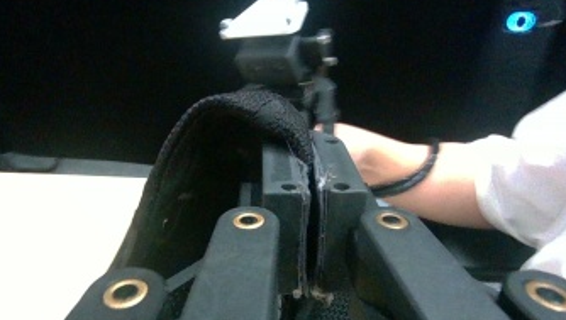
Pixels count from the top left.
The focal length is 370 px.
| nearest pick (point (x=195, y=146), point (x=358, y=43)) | point (x=195, y=146) |
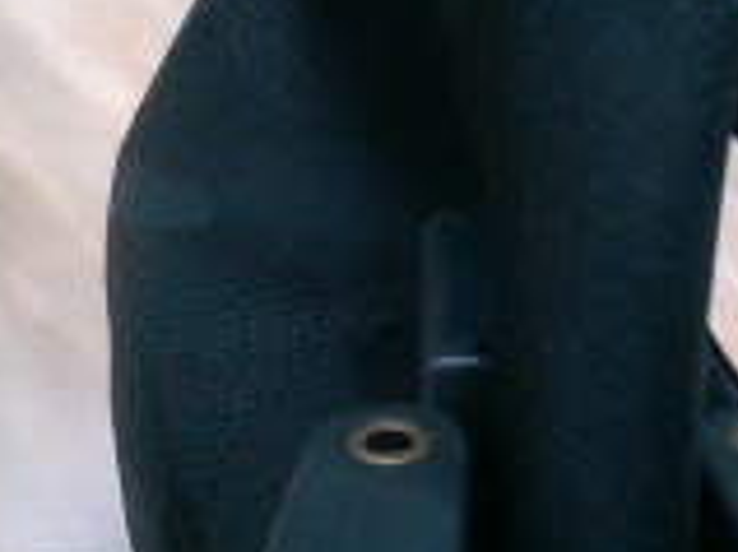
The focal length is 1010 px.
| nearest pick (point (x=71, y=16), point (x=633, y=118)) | point (x=633, y=118) |
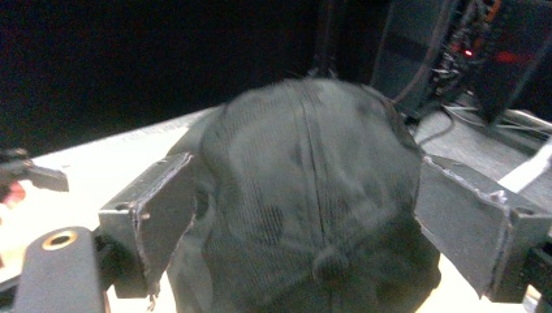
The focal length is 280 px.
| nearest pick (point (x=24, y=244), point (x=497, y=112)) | point (x=24, y=244) |
